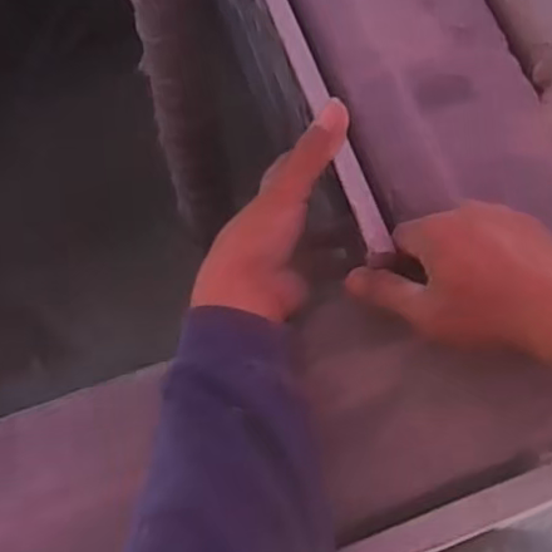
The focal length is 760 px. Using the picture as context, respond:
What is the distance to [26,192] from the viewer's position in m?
2.023

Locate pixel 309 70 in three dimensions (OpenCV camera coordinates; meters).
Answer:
(0.024, -0.149, 0.545)

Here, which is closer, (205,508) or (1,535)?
(205,508)

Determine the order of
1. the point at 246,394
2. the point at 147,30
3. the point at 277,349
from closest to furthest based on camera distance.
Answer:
the point at 246,394
the point at 277,349
the point at 147,30

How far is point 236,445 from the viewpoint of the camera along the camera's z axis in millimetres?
387

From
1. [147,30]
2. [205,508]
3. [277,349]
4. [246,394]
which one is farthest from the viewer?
[147,30]

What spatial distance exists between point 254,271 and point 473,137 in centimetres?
21.3

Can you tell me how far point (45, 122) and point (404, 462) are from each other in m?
1.669

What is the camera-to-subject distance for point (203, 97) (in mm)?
1254

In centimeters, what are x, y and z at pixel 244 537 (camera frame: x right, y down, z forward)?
(-1.4, 11.8, 35.8)

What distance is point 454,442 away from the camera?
19.19 inches

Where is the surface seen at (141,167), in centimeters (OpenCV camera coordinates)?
(-35.2, -28.6, 200.3)

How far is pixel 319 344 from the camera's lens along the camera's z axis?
19.60 inches

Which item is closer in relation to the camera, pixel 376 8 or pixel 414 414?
pixel 414 414

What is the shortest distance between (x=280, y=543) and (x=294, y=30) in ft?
1.204

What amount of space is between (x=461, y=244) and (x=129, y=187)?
5.488 feet

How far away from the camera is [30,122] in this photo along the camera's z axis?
1.931 m

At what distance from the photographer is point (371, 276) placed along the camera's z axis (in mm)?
500

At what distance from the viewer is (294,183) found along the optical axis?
0.494 meters

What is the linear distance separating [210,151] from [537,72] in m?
0.797

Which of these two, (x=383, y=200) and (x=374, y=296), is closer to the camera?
(x=374, y=296)

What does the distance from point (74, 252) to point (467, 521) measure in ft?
5.974

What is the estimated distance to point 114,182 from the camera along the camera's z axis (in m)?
2.028
